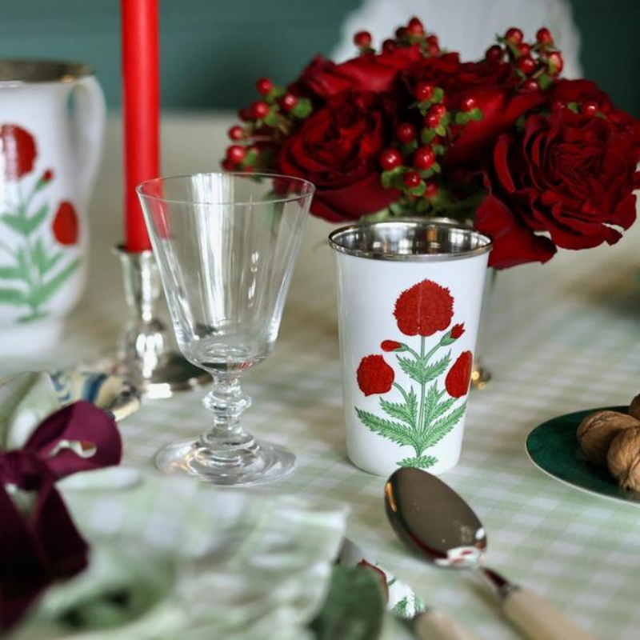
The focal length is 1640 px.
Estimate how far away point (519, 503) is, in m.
0.76
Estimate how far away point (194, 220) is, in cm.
76.9
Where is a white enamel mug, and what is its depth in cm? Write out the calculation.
Pixel: (408, 338)
Opposite edges: (401, 466), (415, 218)
Span in pixels = sqrt((415 - 401)**2 + (466 - 218)**2) = 248 px
Physical span ~ 11.6 cm
Distance from the camera = focal length * physical span / span in pixels = 1640 * 11.6 / 248 = 76.7 cm
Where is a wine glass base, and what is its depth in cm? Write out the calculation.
Pixel: (227, 467)
Opposite edges: (155, 459), (294, 467)
Span in pixels = sqrt((294 - 155)**2 + (467 - 459)**2) = 139 px
Physical span ~ 6.8 cm
Distance from the camera = focal length * physical span / span in pixels = 1640 * 6.8 / 139 = 80.2 cm
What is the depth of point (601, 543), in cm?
72.0
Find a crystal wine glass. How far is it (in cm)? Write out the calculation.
Pixel: (226, 302)
Opposite edges: (224, 175), (226, 482)
Span in pixels = sqrt((226 - 224)**2 + (482 - 175)**2) = 307 px
Physical span ~ 14.7 cm
Distance from the camera = focal length * physical span / span in pixels = 1640 * 14.7 / 307 = 78.5 cm
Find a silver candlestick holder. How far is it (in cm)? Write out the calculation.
Pixel: (150, 334)
Opposite edges: (121, 245), (166, 397)
Span in pixels = sqrt((166 - 121)**2 + (397 - 245)**2) = 159 px
Physical span ~ 9.1 cm
Distance from the camera = focal length * physical span / span in pixels = 1640 * 9.1 / 159 = 93.9 cm
